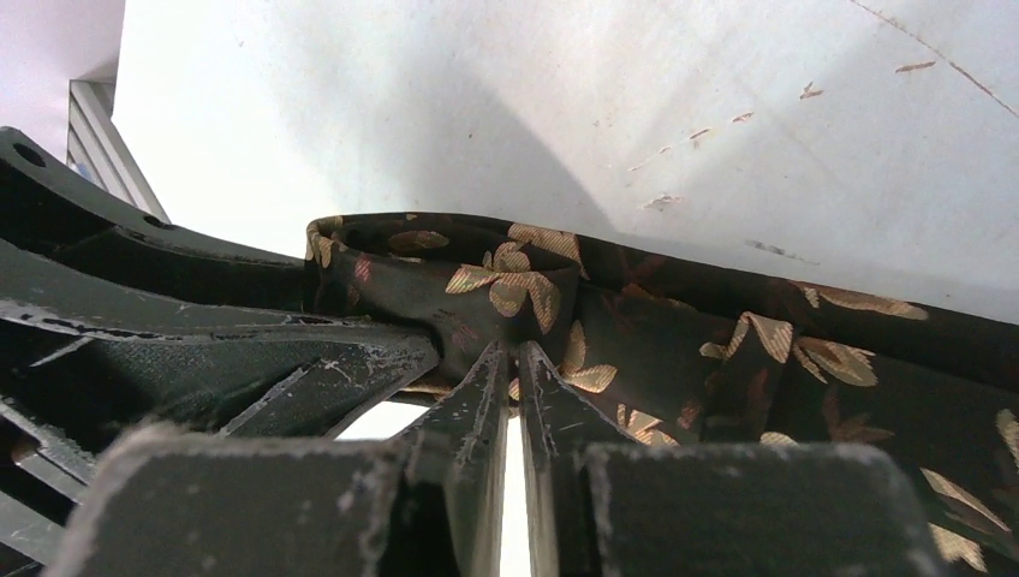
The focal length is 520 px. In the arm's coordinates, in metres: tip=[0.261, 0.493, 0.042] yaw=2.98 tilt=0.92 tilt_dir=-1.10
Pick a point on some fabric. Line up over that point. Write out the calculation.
Fabric: at (716, 355)
Spot straight below the gripper: (511, 351)
Error right in the image ≈ 0.053 m
Error up in the image ≈ 0.004 m
Image right, in the arm's axes = (cos(yaw), sin(yaw)) = (cos(2.98), sin(2.98)) = (-0.987, 0.161)
Image up, in the arm's axes = (-sin(yaw), cos(yaw)) = (-0.161, -0.987)
Move = error right × image right + error up × image up = 0.053 × (-0.987, 0.161) + 0.004 × (-0.161, -0.987) = (-0.053, 0.005) m
Target = tip + move = (0.261, 0.493) + (-0.053, 0.005) = (0.208, 0.498) m
Length of the move = √((-0.053)² + 0.005²) = 0.053 m
Lined up before moving (within 0.02 m)? 0.053 ≥ 0.02, so no
